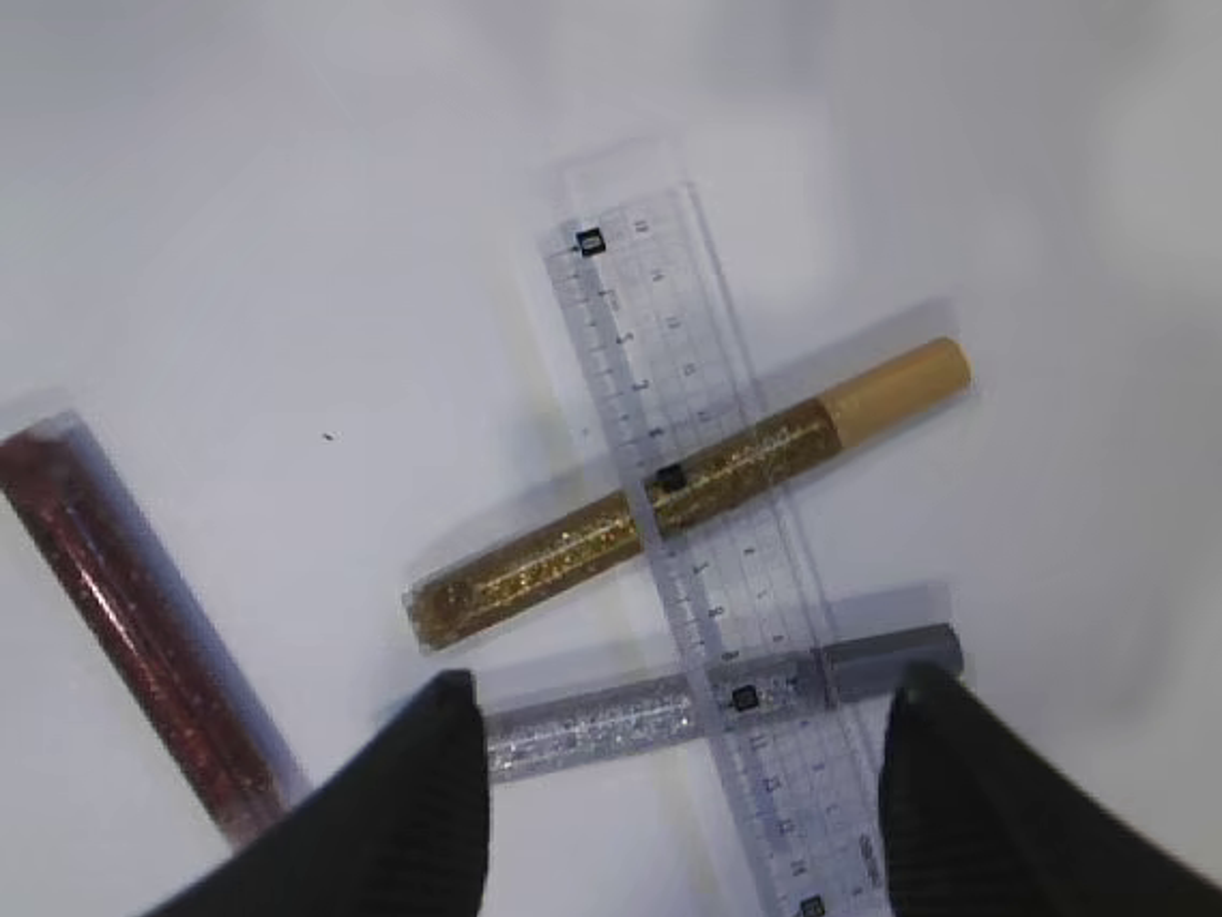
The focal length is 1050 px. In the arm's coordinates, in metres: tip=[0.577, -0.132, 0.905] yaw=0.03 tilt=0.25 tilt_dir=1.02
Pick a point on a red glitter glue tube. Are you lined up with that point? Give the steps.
Red glitter glue tube: pixel (82, 520)
Going straight down, the gripper lands at: (599, 483)
Error right in the picture ≈ -0.102 m
Error up in the picture ≈ -0.003 m
Picture right, in the arm's axes = (cos(yaw), sin(yaw)) = (cos(0.03), sin(0.03)) = (1.000, 0.030)
Picture up, in the arm's axes = (-sin(yaw), cos(yaw)) = (-0.030, 1.000)
Move = error right × picture right + error up × picture up = -0.102 × (1.000, 0.030) + (-0.003) × (-0.030, 1.000) = (-0.102, -0.006) m
New position = tip + move = (0.577, -0.132) + (-0.102, -0.006) = (0.475, -0.138) m
Distance to move = √((-0.102)² + (-0.006)²) = 0.102 m
Lined up (within 0.02 m)? 0.102 ≥ 0.02, so no
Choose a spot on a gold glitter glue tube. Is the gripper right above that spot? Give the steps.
Gold glitter glue tube: pixel (464, 600)
Going straight down, the gripper lands at: (599, 483)
Error right in the picture ≈ -0.030 m
Error up in the picture ≈ -0.022 m
Picture right, in the arm's axes = (cos(yaw), sin(yaw)) = (cos(0.03), sin(0.03)) = (1.000, 0.030)
Picture up, in the arm's axes = (-sin(yaw), cos(yaw)) = (-0.030, 1.000)
Move = error right × picture right + error up × picture up = -0.030 × (1.000, 0.030) + (-0.022) × (-0.030, 1.000) = (-0.029, -0.023) m
New position = tip + move = (0.577, -0.132) + (-0.029, -0.023) = (0.548, -0.155) m
Distance to move = √((-0.029)² + (-0.023)²) = 0.037 m
Lined up (within 0.02 m)? 0.037 ≥ 0.02, so no
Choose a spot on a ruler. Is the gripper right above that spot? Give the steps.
Ruler: pixel (632, 263)
Going straight down, the gripper lands at: (599, 483)
Error right in the picture ≈ 0.008 m
Error up in the picture ≈ 0.047 m
Picture right, in the arm's axes = (cos(yaw), sin(yaw)) = (cos(0.03), sin(0.03)) = (1.000, 0.030)
Picture up, in the arm's axes = (-sin(yaw), cos(yaw)) = (-0.030, 1.000)
Move = error right × picture right + error up × picture up = 0.008 × (1.000, 0.030) + 0.047 × (-0.030, 1.000) = (0.007, 0.047) m
New position = tip + move = (0.577, -0.132) + (0.007, 0.047) = (0.584, -0.085) m
Distance to move = √(0.007² + 0.047²) = 0.048 m
Lined up (within 0.02 m)? 0.048 ≥ 0.02, so no
